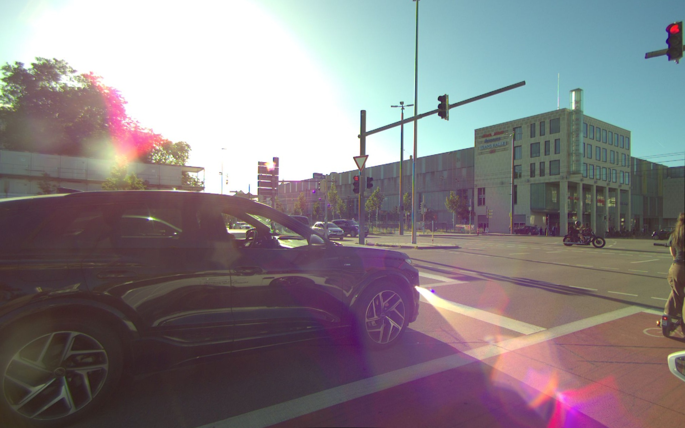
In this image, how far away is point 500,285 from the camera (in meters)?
7.65

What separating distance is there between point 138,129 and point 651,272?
231 ft

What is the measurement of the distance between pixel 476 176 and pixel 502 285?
7067 cm

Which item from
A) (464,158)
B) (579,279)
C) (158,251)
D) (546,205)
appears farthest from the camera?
(464,158)

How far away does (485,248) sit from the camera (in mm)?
16896

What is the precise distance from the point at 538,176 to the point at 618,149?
24.1m

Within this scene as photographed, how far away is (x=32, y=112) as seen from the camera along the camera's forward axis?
148 ft

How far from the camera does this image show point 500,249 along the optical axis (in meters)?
16.5

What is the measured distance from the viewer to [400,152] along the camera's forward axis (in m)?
40.7

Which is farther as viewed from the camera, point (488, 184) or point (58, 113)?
point (488, 184)

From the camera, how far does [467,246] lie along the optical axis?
1793 cm

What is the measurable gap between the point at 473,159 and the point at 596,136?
22.1m

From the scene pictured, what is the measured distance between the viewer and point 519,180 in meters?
66.0

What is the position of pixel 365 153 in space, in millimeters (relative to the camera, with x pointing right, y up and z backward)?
(936, 2766, -16138)

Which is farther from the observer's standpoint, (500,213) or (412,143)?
(500,213)

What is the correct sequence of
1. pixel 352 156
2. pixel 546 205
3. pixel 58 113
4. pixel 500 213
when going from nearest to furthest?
pixel 352 156 < pixel 58 113 < pixel 546 205 < pixel 500 213

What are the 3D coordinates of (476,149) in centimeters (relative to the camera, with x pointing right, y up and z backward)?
(2746, 1352, -7337)

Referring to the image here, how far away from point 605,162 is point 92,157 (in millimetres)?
85381

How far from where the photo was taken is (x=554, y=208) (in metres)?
67.0

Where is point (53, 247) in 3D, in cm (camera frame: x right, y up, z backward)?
(-203, -21, -245)

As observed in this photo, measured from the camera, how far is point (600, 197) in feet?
224

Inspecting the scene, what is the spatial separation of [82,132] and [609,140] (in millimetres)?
90728
